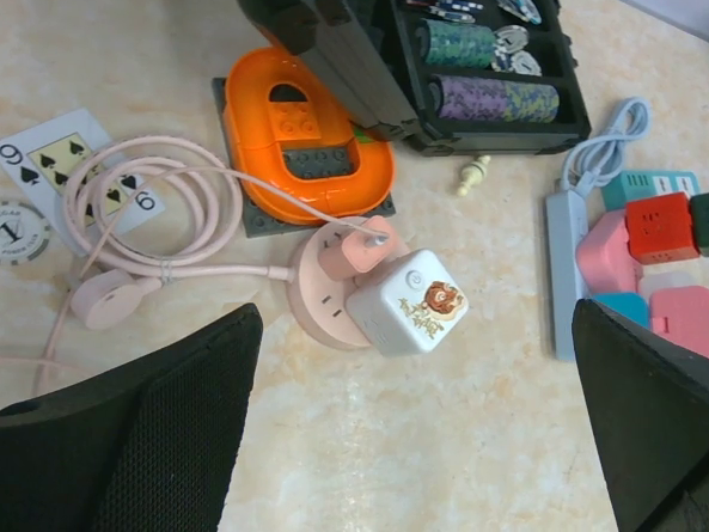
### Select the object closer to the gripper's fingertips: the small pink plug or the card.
The small pink plug.

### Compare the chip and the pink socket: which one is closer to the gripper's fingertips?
The pink socket.

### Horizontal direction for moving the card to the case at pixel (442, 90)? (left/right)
Right.

